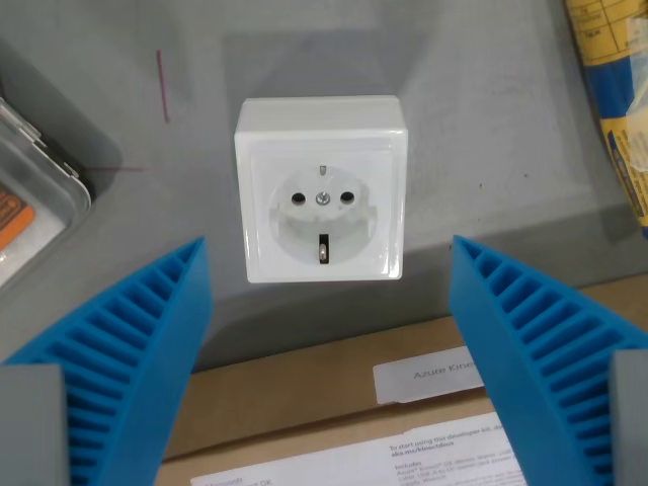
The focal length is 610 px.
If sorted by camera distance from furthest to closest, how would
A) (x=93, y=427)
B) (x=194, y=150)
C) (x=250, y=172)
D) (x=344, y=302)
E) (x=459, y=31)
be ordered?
(x=344, y=302), (x=194, y=150), (x=459, y=31), (x=250, y=172), (x=93, y=427)

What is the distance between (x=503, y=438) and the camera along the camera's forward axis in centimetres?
26.3

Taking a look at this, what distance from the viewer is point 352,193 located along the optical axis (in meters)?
0.235

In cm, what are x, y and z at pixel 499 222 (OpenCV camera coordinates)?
(7.9, -1.2, 28.2)

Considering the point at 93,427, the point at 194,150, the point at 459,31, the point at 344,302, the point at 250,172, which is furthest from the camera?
the point at 344,302

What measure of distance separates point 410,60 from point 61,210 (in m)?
0.155

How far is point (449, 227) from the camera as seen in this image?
283 mm

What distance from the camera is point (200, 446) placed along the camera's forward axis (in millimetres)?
264

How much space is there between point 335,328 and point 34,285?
5.73 inches

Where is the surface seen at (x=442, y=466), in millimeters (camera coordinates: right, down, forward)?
(50, 94, 267)

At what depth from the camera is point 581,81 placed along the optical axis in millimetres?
253

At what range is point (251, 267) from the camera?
0.236 meters

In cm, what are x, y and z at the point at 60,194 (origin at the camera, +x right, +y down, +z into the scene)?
(-10.9, -2.2, 25.2)

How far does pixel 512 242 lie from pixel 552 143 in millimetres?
49

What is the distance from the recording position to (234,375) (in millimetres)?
306

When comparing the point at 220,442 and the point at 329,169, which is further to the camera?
the point at 220,442

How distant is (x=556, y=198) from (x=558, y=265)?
0.035 metres

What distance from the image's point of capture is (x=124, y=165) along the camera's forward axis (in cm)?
26.6

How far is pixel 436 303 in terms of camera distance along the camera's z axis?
302 mm

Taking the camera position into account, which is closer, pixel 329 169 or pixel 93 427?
pixel 93 427

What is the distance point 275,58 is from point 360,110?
0.043 meters

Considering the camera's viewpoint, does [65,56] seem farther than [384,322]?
No

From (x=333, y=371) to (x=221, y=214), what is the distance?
0.294ft
